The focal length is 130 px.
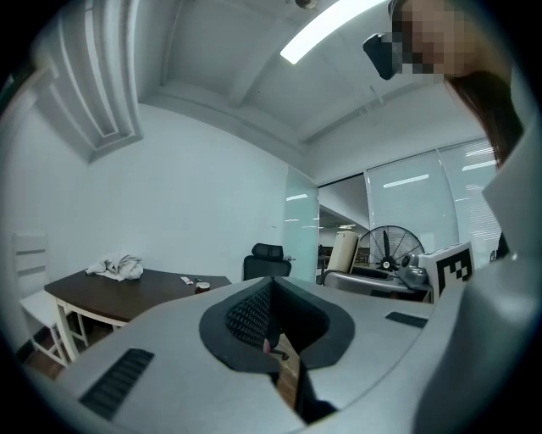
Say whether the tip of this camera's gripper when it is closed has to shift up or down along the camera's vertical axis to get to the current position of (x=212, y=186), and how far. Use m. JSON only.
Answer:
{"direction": "up", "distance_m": 0.424}

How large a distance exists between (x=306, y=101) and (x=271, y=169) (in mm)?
1668

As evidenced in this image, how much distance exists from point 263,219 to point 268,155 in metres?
1.10

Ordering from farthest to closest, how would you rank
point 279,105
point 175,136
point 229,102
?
point 279,105
point 229,102
point 175,136

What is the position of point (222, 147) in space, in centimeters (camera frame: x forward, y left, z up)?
(158.4, 69.0, 96.5)

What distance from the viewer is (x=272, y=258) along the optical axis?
1.50 meters

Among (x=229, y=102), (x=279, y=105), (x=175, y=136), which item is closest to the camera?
(x=175, y=136)

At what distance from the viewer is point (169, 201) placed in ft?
3.77

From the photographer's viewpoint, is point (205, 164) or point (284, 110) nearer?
point (205, 164)

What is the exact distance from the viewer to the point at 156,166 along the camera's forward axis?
1.08 metres

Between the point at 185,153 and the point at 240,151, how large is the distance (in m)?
0.77

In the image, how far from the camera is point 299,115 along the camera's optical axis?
2.33 m

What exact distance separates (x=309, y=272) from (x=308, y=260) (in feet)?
0.77

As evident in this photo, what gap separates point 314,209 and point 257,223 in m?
1.26

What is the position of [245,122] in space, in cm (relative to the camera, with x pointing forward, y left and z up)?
(207.2, 50.7, 177.7)

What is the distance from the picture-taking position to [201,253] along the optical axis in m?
1.28

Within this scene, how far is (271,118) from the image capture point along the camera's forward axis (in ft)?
7.83

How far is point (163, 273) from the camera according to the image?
975 millimetres

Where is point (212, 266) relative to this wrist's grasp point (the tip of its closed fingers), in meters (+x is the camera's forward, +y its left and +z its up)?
(1.215, 0.678, -0.516)

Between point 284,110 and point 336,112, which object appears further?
point 284,110

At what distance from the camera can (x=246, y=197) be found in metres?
1.71

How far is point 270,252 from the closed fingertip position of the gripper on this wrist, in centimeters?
147.6

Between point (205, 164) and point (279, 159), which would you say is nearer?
point (205, 164)

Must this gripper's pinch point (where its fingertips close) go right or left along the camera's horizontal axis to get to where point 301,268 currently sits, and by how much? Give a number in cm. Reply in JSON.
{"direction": "right", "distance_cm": 51.3}

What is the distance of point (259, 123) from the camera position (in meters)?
2.21

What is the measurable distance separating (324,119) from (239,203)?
8.166 ft

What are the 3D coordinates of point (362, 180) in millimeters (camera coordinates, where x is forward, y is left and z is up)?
(2349, -1915, 759)
